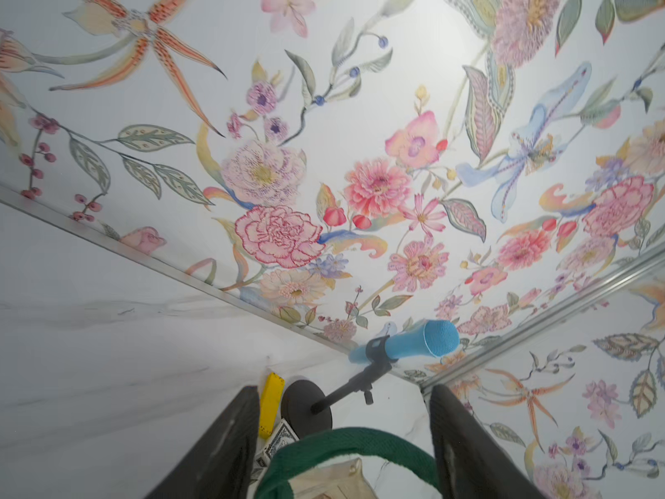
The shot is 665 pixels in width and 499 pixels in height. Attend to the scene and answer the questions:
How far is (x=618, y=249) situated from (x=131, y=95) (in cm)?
104.0

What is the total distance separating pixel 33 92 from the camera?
33.9 centimetres

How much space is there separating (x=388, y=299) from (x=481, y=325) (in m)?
0.342

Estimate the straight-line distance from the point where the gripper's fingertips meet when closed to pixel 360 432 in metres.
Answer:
0.036

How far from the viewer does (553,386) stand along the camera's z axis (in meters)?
0.726

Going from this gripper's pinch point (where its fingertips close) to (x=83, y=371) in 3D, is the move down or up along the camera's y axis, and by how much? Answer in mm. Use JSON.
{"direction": "down", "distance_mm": 78}

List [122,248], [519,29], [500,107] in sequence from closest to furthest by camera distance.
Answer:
[519,29] < [500,107] < [122,248]

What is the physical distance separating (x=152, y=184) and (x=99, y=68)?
0.451 ft

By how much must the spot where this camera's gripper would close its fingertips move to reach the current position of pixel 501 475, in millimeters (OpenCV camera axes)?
(32, -2, -36)

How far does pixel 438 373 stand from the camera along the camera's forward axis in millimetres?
931

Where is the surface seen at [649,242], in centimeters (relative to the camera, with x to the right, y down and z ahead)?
(81.4, -1.7, 67.2)

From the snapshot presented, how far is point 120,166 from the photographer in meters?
0.399

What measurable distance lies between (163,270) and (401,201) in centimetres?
42.0

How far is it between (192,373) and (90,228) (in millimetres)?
258

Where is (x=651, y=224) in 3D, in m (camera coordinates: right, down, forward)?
(0.773, -0.056, 0.632)

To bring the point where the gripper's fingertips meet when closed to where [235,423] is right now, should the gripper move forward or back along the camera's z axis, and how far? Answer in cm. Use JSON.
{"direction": "back", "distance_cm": 1.7}

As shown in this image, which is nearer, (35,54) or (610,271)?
(35,54)

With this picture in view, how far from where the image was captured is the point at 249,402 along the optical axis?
0.292 feet

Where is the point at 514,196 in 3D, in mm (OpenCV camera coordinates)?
(356, -96, 524)

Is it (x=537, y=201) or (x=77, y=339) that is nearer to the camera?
(x=77, y=339)

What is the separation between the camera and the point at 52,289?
351 millimetres

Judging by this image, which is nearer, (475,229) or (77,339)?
(77,339)

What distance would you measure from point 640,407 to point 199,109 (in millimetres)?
1029

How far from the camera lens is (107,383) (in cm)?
33.6

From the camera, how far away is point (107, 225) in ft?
1.476

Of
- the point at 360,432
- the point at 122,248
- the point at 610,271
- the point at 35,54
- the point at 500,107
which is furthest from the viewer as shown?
the point at 610,271

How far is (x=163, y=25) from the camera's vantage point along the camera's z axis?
0.314 meters
